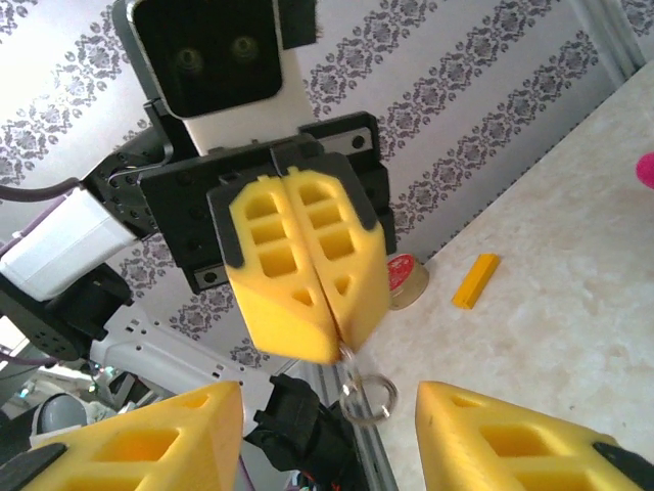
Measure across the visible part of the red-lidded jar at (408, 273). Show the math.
Real size ≈ 9.0 cm
Endpoints: (407, 253), (410, 303)
Size in the image = sqrt((410 - 407)^2 + (303 - 253)^2) = 50 px
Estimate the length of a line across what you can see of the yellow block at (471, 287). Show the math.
Real size ≈ 9.4 cm
Endpoints: (459, 307), (492, 254)
Size in the image = sqrt((492 - 459)^2 + (307 - 254)^2) = 62 px
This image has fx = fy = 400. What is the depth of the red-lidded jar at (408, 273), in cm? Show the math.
Depth = focal length * real size / size in the image = 400 * 9.0 / 50 = 72.0 cm
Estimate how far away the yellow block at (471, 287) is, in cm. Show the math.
Depth = focal length * real size / size in the image = 400 * 9.4 / 62 = 60.6 cm
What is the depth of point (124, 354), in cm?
41.7
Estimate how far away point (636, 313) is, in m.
0.388
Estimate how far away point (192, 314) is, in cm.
76.4
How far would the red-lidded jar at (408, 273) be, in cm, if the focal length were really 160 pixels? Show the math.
Depth = focal length * real size / size in the image = 160 * 9.0 / 50 = 28.8 cm
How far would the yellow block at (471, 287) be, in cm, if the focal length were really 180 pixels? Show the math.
Depth = focal length * real size / size in the image = 180 * 9.4 / 62 = 27.3 cm
